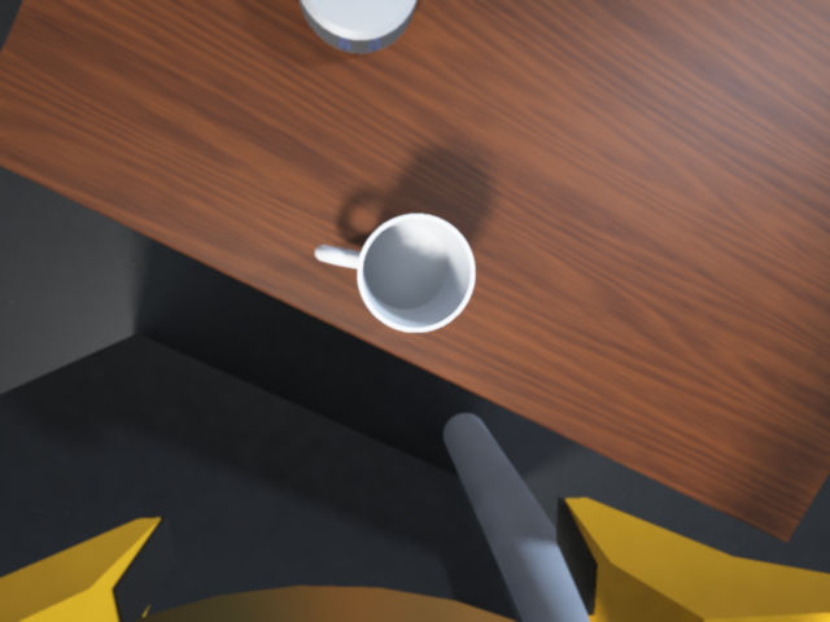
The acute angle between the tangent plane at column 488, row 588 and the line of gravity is 0°.
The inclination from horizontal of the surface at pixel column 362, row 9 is 0°.
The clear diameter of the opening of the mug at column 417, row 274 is 7.0cm.
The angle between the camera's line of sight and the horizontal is 79°.
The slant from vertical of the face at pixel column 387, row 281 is 90°.
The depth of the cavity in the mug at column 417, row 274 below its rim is 7.4cm.
